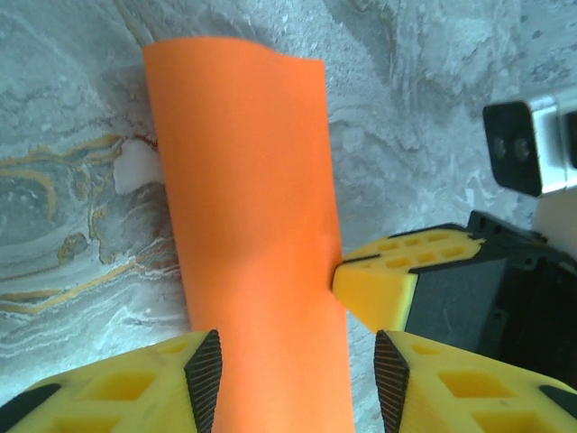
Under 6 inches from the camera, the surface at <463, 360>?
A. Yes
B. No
A
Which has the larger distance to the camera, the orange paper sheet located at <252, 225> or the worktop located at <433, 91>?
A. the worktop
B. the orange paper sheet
A
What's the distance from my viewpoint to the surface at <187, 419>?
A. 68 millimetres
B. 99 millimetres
A
